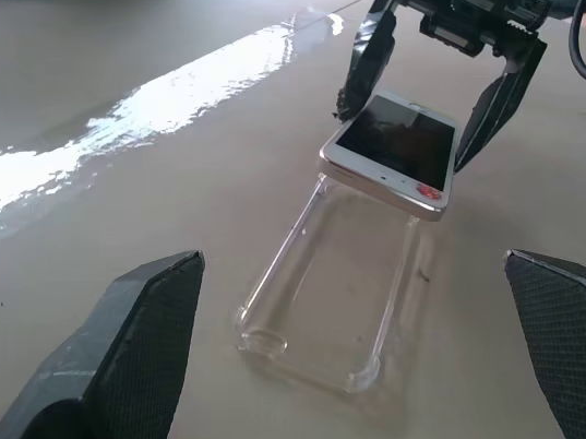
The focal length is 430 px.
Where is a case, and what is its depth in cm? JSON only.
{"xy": [319, 315], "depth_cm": 18.1}
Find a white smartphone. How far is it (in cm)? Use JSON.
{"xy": [394, 152], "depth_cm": 20.0}
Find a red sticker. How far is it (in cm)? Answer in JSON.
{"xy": [430, 192], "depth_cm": 18.1}
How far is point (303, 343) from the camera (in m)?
0.170
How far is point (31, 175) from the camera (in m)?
0.205
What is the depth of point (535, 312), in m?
0.089
